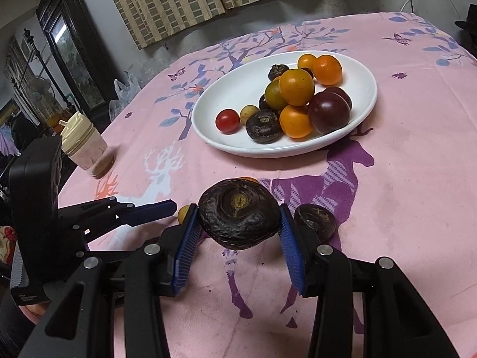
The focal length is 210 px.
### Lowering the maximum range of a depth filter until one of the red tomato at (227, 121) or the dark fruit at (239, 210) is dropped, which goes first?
the red tomato

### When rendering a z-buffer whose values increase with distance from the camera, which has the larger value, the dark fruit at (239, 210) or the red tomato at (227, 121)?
the red tomato

